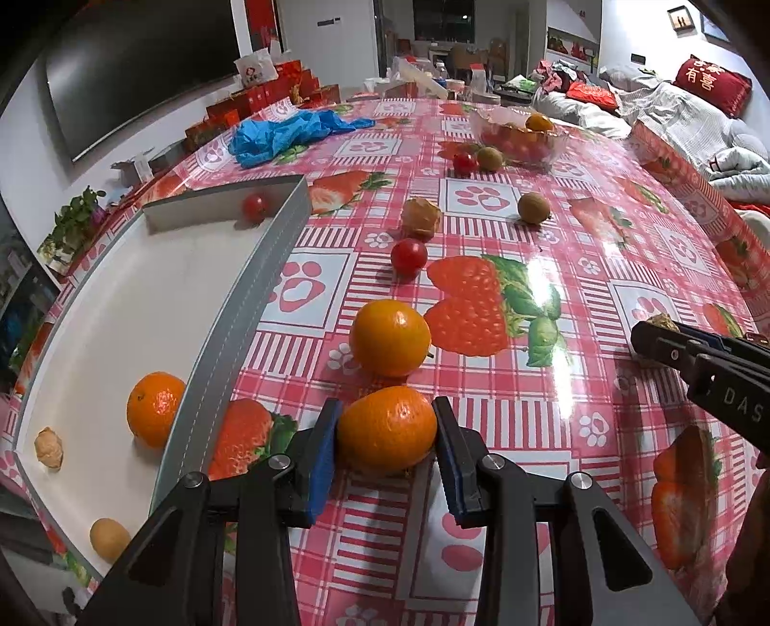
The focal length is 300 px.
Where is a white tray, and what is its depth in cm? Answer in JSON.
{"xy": [143, 314], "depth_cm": 17.1}
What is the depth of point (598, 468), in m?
0.102
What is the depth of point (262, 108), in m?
1.456
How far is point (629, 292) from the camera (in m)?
0.163
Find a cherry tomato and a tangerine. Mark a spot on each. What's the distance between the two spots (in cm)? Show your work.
Cherry tomato: at (410, 253), depth ~ 16.7 cm
Tangerine: at (386, 431), depth ~ 9.1 cm
Offset across the image ~ 7.8 cm
Depth offset = 16.7 - 9.1 = 7.6 cm
Straight-line distance = sqrt(offset across the image**2 + depth offset**2) = sqrt(7.8**2 + 7.6**2) = 10.9 cm
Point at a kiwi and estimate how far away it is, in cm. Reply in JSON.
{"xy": [487, 157], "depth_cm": 25.4}
